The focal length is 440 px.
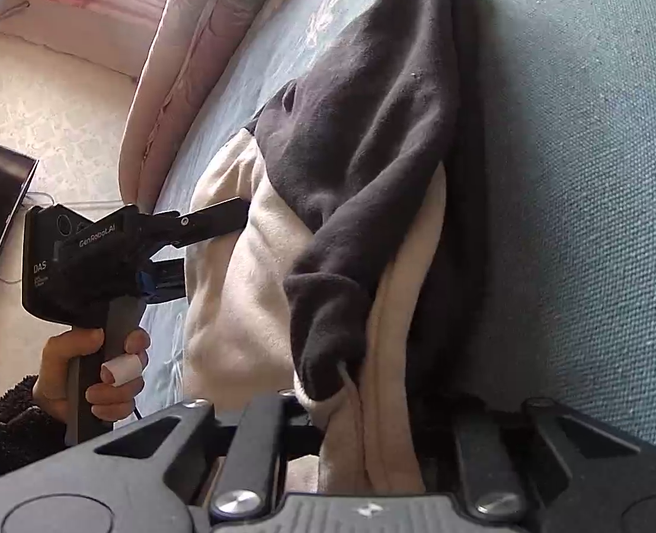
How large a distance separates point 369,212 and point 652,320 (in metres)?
0.077

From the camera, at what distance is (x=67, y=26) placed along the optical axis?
86.13 inches

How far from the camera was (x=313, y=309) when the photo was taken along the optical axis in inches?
4.21

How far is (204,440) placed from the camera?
0.081 metres

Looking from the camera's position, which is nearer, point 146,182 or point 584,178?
point 584,178

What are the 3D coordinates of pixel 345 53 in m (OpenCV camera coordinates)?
(0.006, -0.092, 0.175)

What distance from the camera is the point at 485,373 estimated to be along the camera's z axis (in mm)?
126

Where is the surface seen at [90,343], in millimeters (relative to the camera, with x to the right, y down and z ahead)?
(-179, 56, 292)

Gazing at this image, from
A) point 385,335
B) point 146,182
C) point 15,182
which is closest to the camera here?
point 385,335

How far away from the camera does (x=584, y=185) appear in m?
0.109

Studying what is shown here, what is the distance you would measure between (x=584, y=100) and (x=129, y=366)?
314 millimetres

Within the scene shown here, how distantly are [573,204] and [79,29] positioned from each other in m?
3.109

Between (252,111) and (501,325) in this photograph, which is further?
(252,111)

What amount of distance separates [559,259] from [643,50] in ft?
0.232

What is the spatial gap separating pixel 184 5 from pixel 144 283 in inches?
33.39

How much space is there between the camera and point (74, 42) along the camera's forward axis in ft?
7.393

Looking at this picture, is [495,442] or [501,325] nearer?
[495,442]

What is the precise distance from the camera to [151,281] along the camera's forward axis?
0.325 metres

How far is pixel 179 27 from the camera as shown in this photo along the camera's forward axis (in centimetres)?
92.0

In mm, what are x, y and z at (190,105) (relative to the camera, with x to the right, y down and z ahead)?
(-389, -444, 1132)

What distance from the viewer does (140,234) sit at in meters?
0.265

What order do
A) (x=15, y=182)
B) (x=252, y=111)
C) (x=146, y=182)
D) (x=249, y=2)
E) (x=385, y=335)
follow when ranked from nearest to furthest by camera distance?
(x=385, y=335), (x=252, y=111), (x=249, y=2), (x=146, y=182), (x=15, y=182)

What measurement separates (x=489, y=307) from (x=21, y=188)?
2.274 metres
